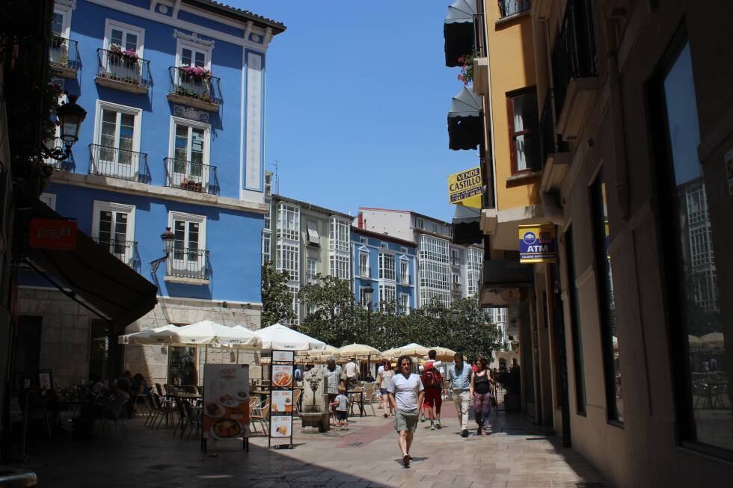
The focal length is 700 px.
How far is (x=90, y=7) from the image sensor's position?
25.8 meters

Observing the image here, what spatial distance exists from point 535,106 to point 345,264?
56132mm

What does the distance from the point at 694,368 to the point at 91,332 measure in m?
22.5

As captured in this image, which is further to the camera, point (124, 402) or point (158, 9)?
point (158, 9)

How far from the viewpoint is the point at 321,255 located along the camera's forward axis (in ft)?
222

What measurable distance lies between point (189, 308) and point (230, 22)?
11950 millimetres

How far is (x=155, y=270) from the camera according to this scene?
25562mm

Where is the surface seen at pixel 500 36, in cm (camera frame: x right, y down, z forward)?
(271, -418, 1414)

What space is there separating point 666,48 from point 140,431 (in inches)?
601

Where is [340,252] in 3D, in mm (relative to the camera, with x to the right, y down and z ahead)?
(-2541, 810, 69000)

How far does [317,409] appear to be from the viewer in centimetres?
1692

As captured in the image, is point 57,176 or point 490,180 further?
point 57,176

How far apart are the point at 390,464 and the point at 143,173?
18.4 meters

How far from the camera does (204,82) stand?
28.0 meters

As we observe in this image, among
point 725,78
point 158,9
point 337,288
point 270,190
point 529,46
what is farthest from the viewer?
point 270,190

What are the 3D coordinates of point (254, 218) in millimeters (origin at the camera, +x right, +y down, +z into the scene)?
(-4565, -1038, 28609)

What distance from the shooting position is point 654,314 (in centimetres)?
597

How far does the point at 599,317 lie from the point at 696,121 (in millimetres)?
4419

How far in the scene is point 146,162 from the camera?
86.1 feet

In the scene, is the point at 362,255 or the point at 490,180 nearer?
the point at 490,180

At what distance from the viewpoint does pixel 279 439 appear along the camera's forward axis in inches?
571

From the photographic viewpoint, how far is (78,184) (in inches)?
967

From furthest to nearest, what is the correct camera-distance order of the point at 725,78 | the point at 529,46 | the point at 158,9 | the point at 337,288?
the point at 337,288, the point at 158,9, the point at 529,46, the point at 725,78
